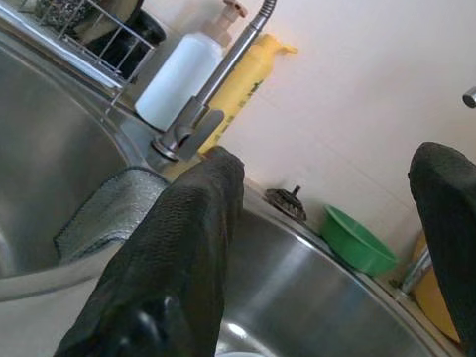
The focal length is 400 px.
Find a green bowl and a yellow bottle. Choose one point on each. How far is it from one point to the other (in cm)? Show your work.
Green bowl: at (351, 240), depth ≈ 56.3 cm
Yellow bottle: at (254, 66), depth ≈ 53.0 cm
Gap across the image ≈ 27.4 cm
Depth gap = 56.3 - 53.0 = 3.3 cm
Total distance = √(gap across the image² + depth gap²) = √(27.4² + 3.3²) = 27.6 cm
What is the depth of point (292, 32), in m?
0.578
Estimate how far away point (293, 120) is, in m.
0.616
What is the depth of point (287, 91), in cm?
60.1
